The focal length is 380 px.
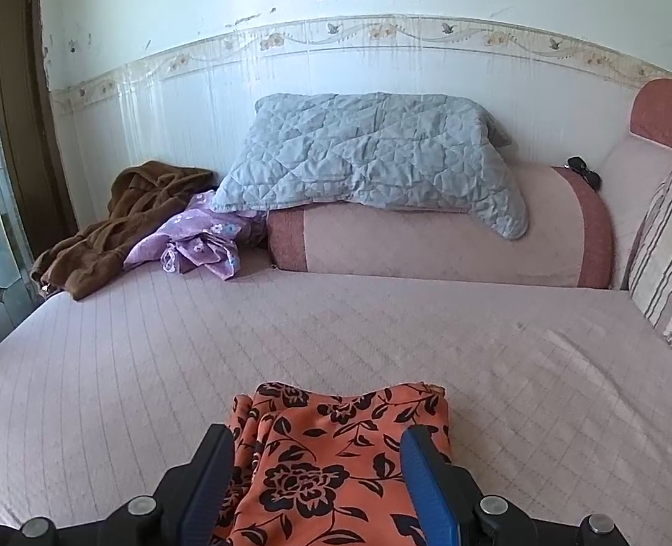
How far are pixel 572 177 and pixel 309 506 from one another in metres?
0.951

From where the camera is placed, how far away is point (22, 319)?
0.943 meters

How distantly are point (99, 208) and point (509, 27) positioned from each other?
147.9 cm

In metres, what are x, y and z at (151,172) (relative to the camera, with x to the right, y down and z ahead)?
(-0.567, -0.334, 1.078)

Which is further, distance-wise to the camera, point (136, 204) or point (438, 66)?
point (136, 204)

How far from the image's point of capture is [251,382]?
1.659 ft

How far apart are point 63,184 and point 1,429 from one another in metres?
1.022

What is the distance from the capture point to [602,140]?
854 mm

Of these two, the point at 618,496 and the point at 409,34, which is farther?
the point at 409,34

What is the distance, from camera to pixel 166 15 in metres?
0.902

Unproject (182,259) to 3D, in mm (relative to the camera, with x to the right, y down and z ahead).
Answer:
(-328, -36, 781)

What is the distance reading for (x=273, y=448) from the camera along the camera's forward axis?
13.14 inches

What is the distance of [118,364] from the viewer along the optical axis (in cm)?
53.6

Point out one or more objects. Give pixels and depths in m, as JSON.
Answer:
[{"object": "bed", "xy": [523, 363], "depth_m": 0.521}]

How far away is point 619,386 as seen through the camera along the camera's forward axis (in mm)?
449

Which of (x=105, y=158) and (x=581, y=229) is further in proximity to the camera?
(x=105, y=158)

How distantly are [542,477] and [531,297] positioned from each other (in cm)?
43.8

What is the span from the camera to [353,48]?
900mm
